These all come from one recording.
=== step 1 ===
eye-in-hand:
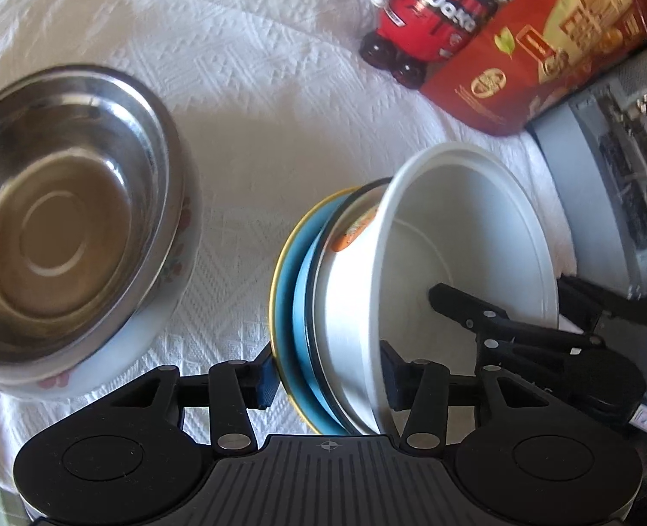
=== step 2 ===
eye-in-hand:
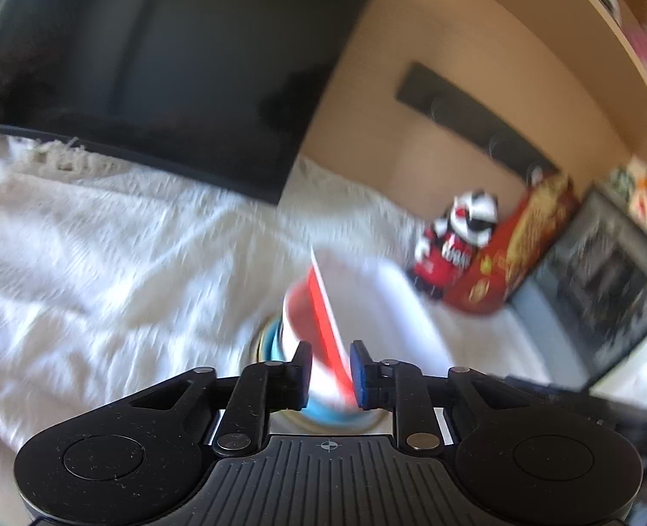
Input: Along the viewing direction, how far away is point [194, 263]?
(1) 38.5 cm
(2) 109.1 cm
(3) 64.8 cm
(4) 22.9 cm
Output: (1)
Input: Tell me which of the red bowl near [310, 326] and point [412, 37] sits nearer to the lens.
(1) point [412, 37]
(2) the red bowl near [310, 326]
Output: (2)
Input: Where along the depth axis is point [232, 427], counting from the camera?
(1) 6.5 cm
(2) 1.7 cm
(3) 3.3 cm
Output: (1)
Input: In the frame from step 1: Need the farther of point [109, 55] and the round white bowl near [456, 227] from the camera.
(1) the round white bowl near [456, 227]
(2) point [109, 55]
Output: (2)
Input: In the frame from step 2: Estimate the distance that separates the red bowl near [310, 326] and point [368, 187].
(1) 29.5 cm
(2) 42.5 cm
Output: (2)
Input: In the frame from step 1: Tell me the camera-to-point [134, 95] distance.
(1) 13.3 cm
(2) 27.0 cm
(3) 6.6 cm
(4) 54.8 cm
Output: (1)
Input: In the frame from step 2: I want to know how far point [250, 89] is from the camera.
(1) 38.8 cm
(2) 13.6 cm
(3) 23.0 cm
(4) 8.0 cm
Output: (1)
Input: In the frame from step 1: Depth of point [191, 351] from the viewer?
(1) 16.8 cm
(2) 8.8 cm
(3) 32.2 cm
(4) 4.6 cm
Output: (1)
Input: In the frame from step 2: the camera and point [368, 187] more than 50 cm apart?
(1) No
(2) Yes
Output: (2)
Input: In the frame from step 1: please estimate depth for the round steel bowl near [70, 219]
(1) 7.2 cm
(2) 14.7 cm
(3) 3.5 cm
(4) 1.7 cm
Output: (2)
